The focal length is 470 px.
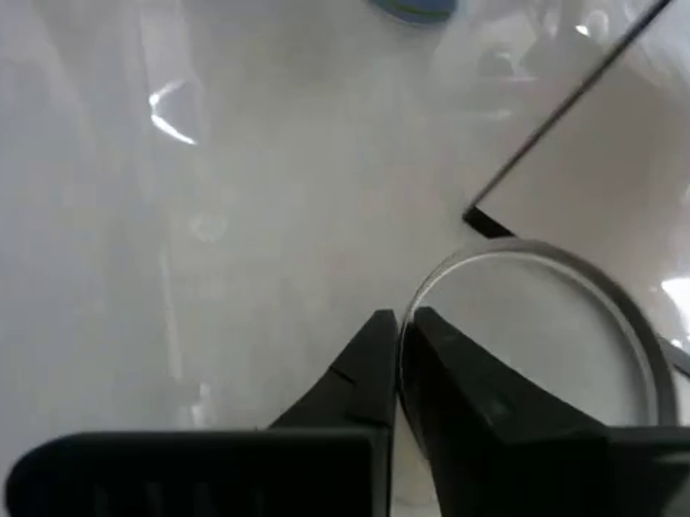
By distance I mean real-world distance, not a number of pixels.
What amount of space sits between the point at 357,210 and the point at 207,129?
0.228 feet

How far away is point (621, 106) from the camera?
0.832 ft

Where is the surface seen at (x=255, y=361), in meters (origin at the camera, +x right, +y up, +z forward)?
(-0.032, -0.037, 0.169)

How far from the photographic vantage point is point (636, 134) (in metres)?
0.25

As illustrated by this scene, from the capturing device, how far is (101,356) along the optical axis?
15.9 centimetres

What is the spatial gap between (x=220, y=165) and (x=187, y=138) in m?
0.02

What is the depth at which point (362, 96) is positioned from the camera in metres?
0.22

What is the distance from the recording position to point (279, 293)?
0.585ft

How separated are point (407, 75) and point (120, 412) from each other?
0.618 ft

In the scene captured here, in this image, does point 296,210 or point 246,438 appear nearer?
point 246,438

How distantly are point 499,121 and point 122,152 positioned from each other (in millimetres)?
172

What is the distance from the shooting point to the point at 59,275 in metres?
0.16

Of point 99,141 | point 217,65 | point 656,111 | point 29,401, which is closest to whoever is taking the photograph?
point 29,401

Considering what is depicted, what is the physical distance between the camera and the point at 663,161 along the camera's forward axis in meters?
0.25

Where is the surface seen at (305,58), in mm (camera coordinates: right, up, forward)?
(-18, 93, 217)

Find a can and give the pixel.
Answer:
(544, 338)

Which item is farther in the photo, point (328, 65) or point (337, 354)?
point (328, 65)

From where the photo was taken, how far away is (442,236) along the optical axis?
201mm
